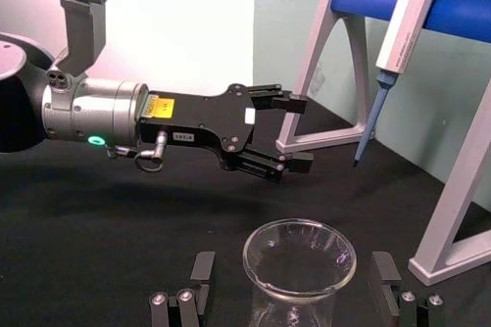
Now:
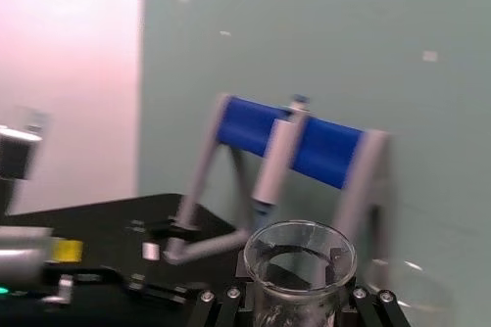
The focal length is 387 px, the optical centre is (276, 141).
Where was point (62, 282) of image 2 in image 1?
[158, 140]
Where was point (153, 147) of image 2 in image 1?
[266, 43]
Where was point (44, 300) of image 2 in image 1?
[138, 155]
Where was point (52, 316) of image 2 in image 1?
[162, 186]
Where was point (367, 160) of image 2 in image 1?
out of view
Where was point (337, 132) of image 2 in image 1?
out of view
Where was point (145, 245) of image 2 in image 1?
[247, 110]
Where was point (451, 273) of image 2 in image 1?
out of view
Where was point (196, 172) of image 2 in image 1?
[307, 50]
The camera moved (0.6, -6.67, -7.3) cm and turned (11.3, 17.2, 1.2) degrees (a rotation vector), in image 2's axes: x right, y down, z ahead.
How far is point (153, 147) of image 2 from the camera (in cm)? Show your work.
Match in image 1: (266, 43)
Lens distortion: small
Without the rotation = (266, 43) rotated by (-11.3, -17.2, -1.2) degrees = (146, 120)
Shift in y = 120 - 147 = -27 px
Pixels from centre = 120 - 141 = -21 px
Depth = (focal length × move down - pixels from centre × move ahead) / shift = (387 × (-6.67) - (-21) × (-7.3)) / (-27) = (-2581.29 - 153.3) / (-27) = -2734.59 / (-27) = 101.3 cm
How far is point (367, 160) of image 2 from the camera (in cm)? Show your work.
Match in image 1: out of view, so can't triangulate
Depth by eye ≈ 39.6 cm
